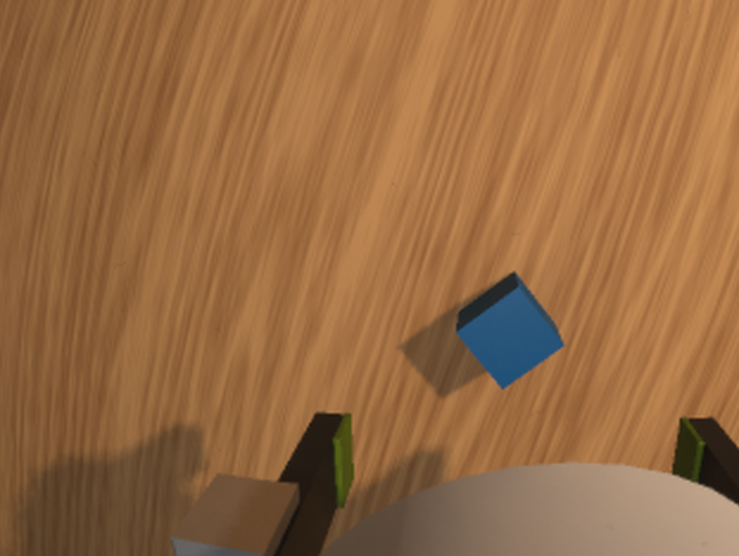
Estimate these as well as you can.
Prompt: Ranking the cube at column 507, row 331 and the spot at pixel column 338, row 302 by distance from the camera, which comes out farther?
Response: the spot at pixel column 338, row 302

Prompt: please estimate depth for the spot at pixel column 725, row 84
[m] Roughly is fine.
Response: 0.21 metres

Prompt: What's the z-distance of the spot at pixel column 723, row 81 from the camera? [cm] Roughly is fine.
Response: 21 centimetres

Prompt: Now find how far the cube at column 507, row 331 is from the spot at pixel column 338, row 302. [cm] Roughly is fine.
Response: 7 centimetres

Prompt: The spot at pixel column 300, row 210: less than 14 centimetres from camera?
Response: no

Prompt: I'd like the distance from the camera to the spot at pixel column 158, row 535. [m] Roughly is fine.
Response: 0.30 metres

